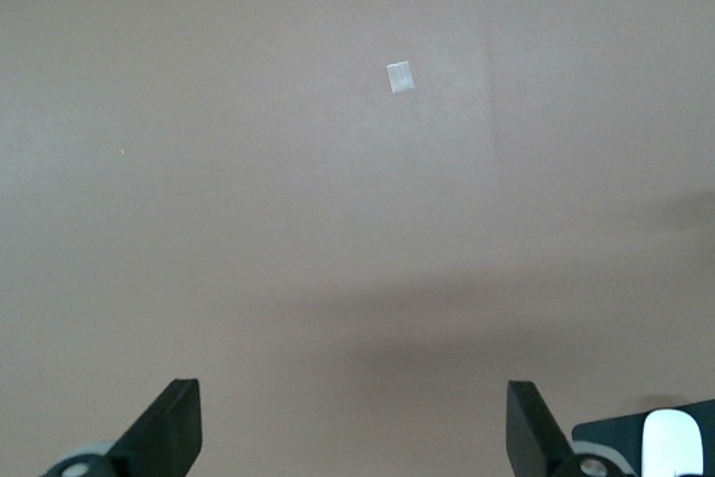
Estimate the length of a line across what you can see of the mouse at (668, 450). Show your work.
True span ≈ 6.0 cm
Opposite edges: (642, 450), (702, 450)
Apparent span = 702 - 642 = 60 px
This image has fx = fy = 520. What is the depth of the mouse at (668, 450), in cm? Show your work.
Depth = focal length × true span / apparent span = 520 × 6.0 / 60 = 52.0 cm
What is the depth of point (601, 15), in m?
0.534
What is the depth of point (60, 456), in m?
0.615
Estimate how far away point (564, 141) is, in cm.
54.4
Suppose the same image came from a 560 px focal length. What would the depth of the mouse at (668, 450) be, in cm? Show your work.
Depth = focal length × true span / apparent span = 560 × 6.0 / 60 = 56.0 cm
